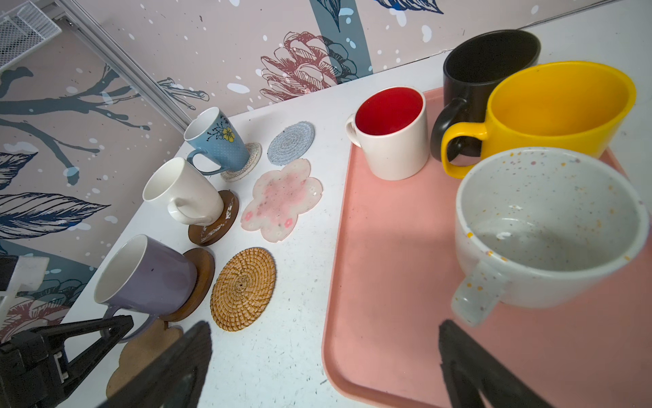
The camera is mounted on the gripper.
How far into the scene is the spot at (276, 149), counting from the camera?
Roughly 18.6 in.

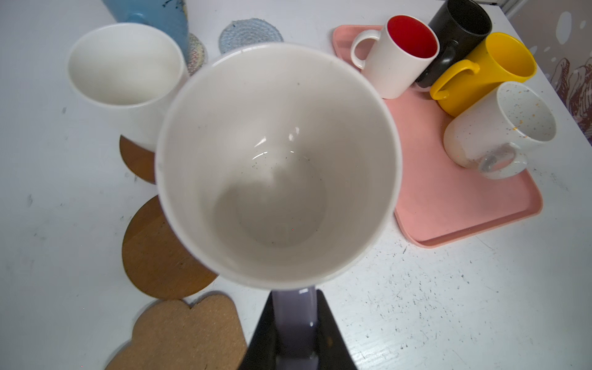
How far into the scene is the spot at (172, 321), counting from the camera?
Roughly 8.0 in.

